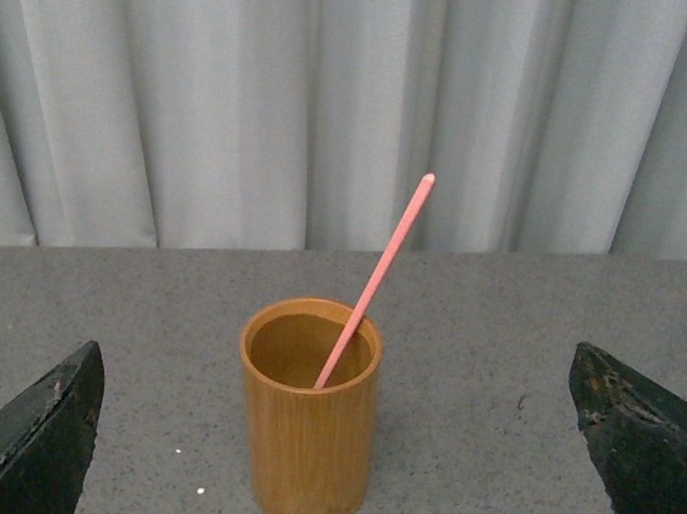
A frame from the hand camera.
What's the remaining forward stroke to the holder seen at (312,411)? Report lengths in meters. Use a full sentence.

Only counting the approach direction, the holder seen at (312,411) is forward of the fingertip plane by 0.140 meters.

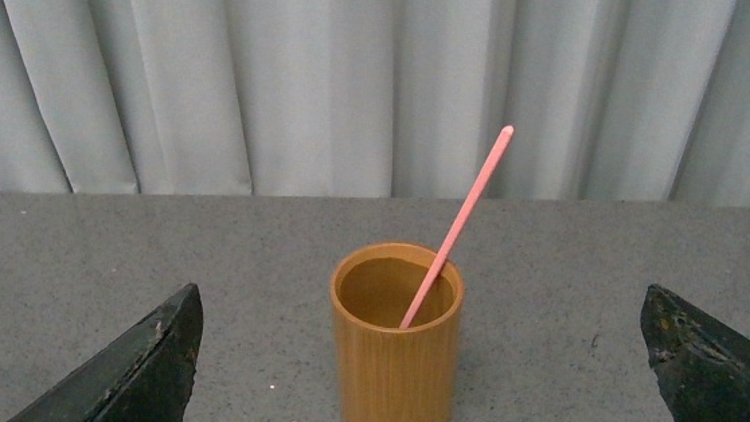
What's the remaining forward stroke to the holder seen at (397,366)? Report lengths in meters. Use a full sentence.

Only counting the approach direction, the holder seen at (397,366) is forward of the fingertip plane by 0.140 meters.

